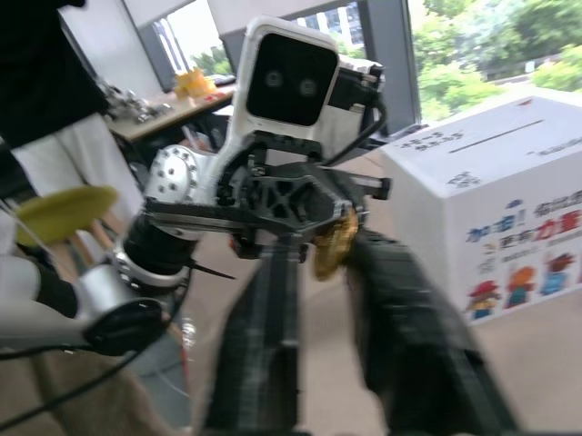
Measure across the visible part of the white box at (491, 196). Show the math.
Real size ≈ 21.5 cm
Opposite edges: (479, 110), (509, 312)
Apparent size = √((509 - 479)² + (312 - 110)²) = 204 px
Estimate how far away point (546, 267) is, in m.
0.331
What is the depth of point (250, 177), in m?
0.186
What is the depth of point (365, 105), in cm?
22.7
